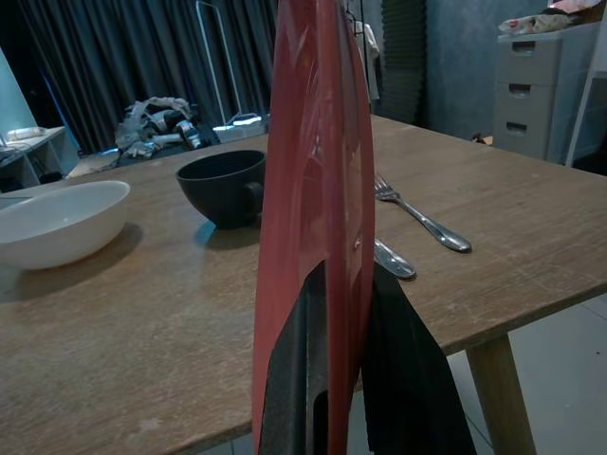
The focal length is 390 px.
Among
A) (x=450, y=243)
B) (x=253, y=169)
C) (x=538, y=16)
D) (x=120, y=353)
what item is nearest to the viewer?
(x=120, y=353)

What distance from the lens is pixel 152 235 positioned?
0.44 meters

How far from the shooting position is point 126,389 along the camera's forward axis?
0.775 feet

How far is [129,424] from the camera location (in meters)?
0.21

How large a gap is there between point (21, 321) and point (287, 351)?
0.34 metres

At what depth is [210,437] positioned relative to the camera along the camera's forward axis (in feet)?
0.66

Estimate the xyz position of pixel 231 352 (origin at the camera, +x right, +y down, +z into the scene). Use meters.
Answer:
(-0.048, 0.079, 0.252)

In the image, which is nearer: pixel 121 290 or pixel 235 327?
pixel 235 327

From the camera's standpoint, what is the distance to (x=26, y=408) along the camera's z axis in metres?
0.23

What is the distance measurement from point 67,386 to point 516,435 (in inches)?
18.73

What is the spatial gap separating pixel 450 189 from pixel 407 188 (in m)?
0.05

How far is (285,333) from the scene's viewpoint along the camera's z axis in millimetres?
76

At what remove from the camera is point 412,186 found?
458 millimetres

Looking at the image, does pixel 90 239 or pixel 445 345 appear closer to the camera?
pixel 445 345

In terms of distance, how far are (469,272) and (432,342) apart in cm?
24.0

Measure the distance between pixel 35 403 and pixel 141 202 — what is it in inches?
13.93

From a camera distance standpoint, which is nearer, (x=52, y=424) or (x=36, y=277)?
(x=52, y=424)

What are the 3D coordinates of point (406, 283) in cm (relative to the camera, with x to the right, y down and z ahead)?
(7.5, 4.1, 29.0)

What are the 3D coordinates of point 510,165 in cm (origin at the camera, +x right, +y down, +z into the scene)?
(24.9, -7.8, 47.0)

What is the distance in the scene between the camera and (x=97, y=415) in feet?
0.72

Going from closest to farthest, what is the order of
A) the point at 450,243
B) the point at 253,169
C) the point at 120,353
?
the point at 120,353, the point at 450,243, the point at 253,169

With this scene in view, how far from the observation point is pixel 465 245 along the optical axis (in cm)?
31.8

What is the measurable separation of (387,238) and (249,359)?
0.567ft
